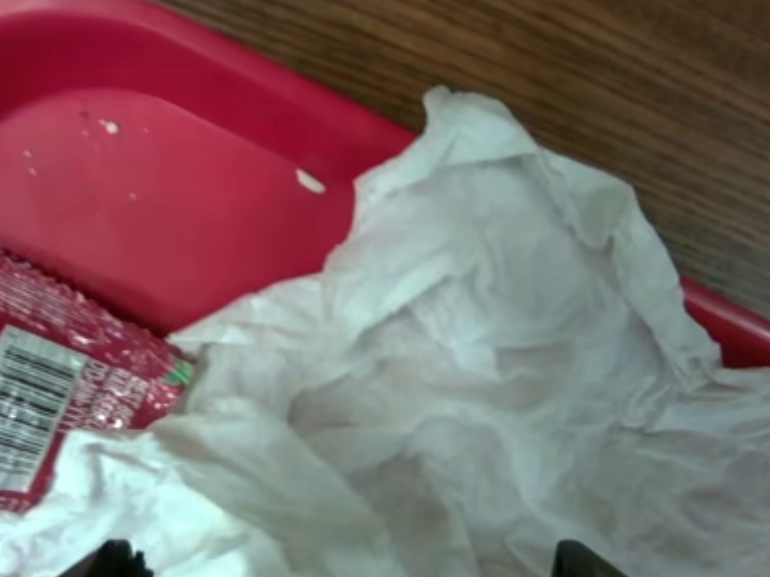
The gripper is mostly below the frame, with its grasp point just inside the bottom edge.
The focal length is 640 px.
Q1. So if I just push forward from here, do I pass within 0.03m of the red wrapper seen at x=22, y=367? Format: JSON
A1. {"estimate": false}

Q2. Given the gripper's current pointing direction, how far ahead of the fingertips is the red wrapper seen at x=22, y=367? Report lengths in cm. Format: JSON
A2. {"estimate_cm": 4.3}

